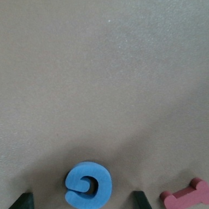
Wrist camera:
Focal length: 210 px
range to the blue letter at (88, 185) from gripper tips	29 mm.
